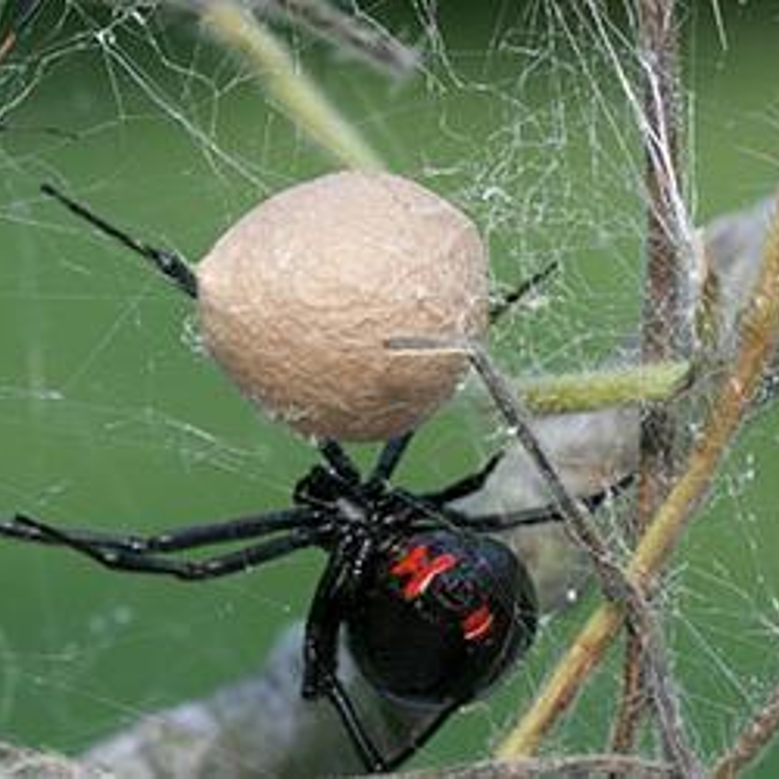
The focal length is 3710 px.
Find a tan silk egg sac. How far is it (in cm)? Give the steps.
Position in the image: (344, 303)
Endpoints: (210, 350), (484, 253)
Apparent size = sqrt((484 - 210)**2 + (350 - 253)**2) = 291 px
True size ~ 1.3 cm
Distance from the camera = focal length * true size / apparent size = 3710 * 1.3 / 291 = 16.6 cm
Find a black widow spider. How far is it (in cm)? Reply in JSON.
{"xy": [369, 574], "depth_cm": 19.6}
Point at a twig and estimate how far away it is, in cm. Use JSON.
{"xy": [606, 387], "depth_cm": 16.3}
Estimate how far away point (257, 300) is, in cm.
16.5
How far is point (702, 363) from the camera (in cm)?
16.1
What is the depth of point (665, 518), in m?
0.161
